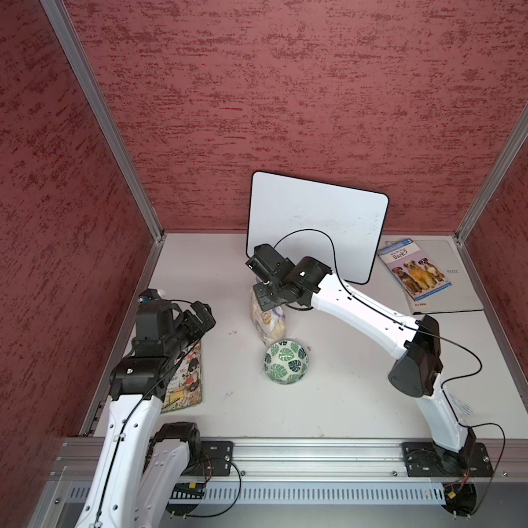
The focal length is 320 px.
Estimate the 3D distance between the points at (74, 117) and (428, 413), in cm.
106.3
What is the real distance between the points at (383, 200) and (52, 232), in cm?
83.3
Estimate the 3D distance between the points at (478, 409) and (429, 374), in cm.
42.4
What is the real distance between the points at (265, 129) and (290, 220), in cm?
27.8
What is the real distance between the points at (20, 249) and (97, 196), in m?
0.30
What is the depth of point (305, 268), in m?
0.58
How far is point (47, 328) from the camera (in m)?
0.72
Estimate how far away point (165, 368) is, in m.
0.52
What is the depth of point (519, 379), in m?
0.92
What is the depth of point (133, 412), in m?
0.47
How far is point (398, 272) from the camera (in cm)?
109.5
